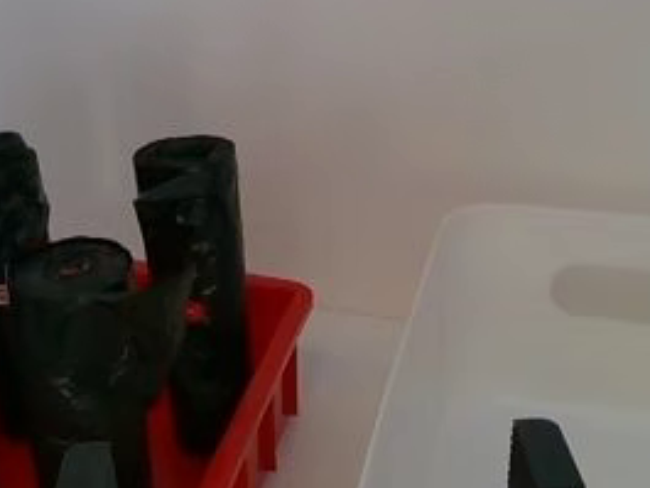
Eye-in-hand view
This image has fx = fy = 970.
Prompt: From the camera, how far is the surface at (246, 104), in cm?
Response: That's 58.0 cm.

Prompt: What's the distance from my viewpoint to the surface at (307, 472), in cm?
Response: The surface at (307, 472) sits about 48.9 cm away.

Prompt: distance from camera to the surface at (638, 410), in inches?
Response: Somewhere near 20.5 in.

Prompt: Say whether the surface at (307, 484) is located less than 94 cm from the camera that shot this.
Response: Yep.

